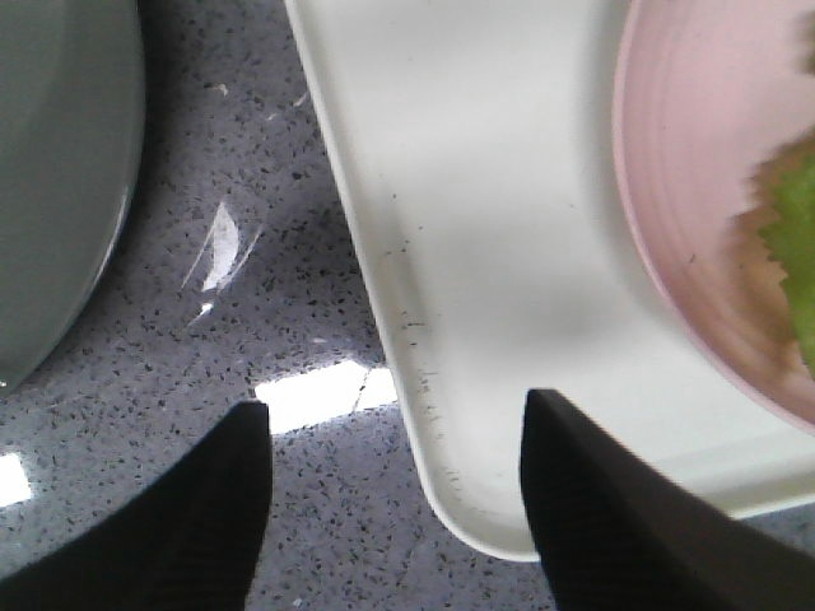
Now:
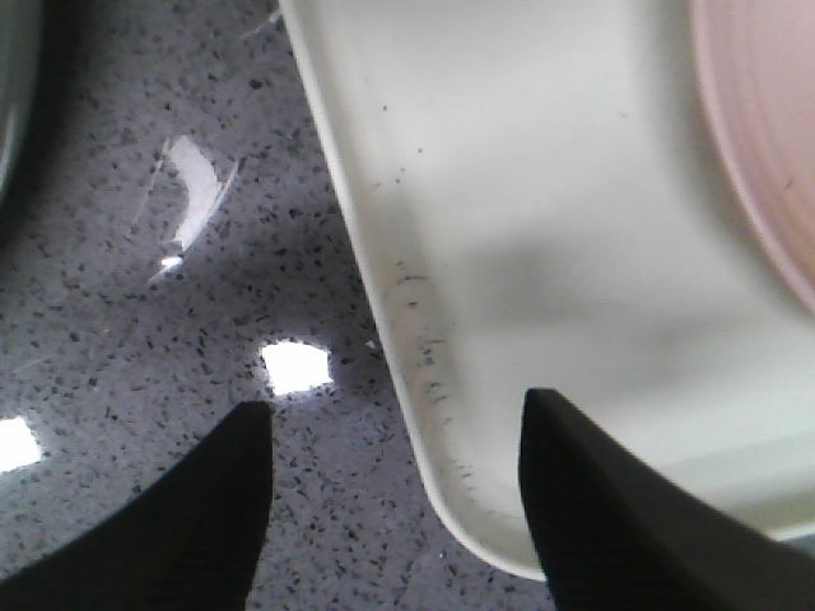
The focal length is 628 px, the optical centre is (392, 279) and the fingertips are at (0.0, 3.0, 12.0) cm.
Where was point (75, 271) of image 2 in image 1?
[152, 315]
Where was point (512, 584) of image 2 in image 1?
[490, 569]
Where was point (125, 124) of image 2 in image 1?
[195, 203]
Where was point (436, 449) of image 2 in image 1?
[431, 458]
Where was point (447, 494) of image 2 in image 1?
[440, 494]
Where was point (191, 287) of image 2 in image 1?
[242, 329]
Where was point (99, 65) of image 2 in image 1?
[177, 159]
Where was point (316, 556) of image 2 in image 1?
[335, 546]
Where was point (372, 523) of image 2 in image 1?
[380, 519]
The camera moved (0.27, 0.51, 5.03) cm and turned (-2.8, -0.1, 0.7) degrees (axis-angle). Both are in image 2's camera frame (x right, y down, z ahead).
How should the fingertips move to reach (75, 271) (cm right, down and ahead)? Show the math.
In image 1: (152, 315)
Lens distortion: small
With the camera's turn undone = (152, 315) rotated by (2.8, 0.1, -0.7) degrees = (154, 287)
Shift in x = 154 - 75 = 79 px
Pixels from centre = 154 - 392 = -238 px
Depth = (focal length · move right - pixels from centre · move ahead) / shift = (628 · 0.27 - (-238) · 5.03) / 79 = (169.56 - (-1197.14)) / 79 = 1366.7 / 79 = 17.3 cm
Right of the camera = (x - centre x) · depth / focal length = (75 - 392) · 17.3 / 628 = -8.7 cm
Down from the camera = (y - centre y) · depth / focal length = (271 - 279) · 17.3 / 628 = -0.2 cm
Offset = (right, down, depth) - fingertips = (-8.7, -0.2, 17.3) - (0.0, 3.0, 12.0) = (-8.7, -3.2, 5.3) cm
Is that point where the fingertips would close? no
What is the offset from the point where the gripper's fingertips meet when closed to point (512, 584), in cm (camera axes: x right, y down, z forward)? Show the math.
In image 1: (490, 569)
Lens distortion: small
With the camera's turn undone = (490, 569) rotated by (2.8, 0.1, -0.7) degrees = (492, 531)
Shift in y = 531 - 584 = -53 px
Pixels from centre = 531 - 279 = 252 px
Depth = (focal length · move down - pixels from centre · move ahead) / shift = (628 · 0.51 - 252 · 5.03) / (-53) = (320.28 - 1267.56) / (-53) = -947.28 / (-53) = 17.9 cm
Right of the camera = (x - centre x) · depth / focal length = (512 - 392) · 17.9 / 628 = 3.4 cm
Down from the camera = (y - centre y) · depth / focal length = (584 - 279) · 17.9 / 628 = 8.7 cm
Offset = (right, down, depth) - fingertips = (3.4, 8.7, 17.9) - (0.0, 3.0, 12.0) = (3.4, 5.7, 5.9) cm
Is that point where the fingertips would close? no
